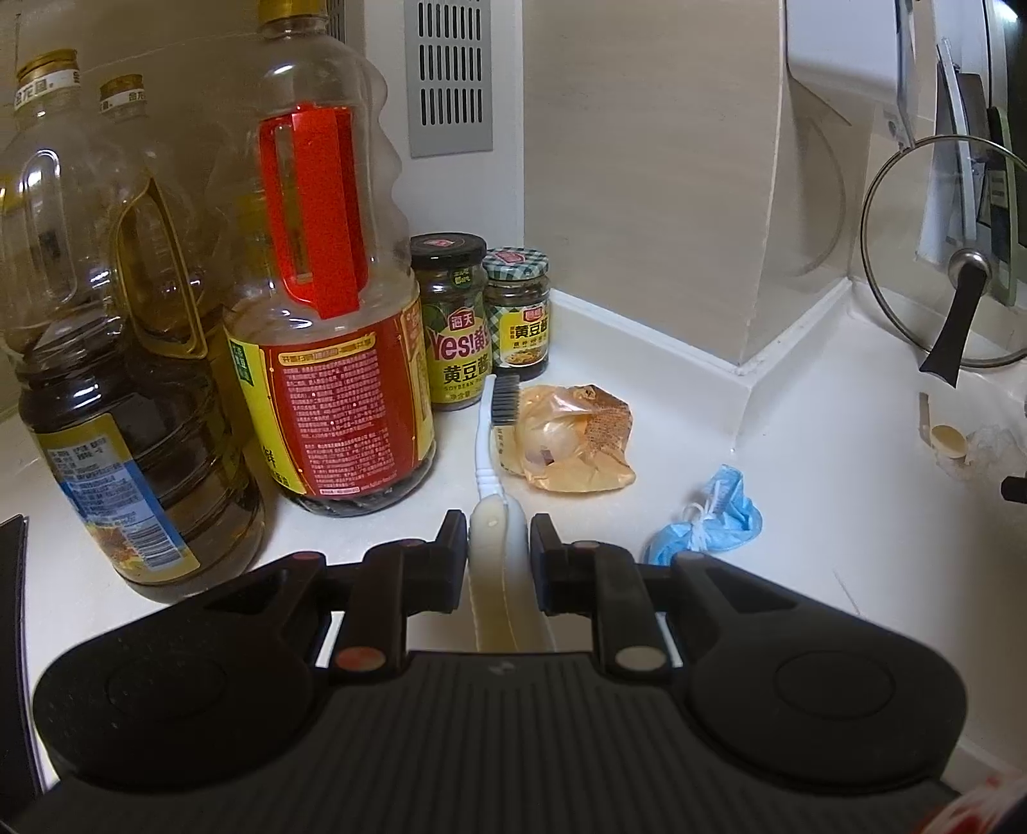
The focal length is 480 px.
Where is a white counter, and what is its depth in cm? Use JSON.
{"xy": [803, 514], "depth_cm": 26.9}
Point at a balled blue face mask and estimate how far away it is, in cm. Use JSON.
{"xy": [707, 520], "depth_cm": 23.3}
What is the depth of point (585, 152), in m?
0.338
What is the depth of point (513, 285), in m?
0.362
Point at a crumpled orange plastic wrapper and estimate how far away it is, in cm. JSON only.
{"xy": [575, 443], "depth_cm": 27.8}
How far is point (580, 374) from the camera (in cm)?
41.2
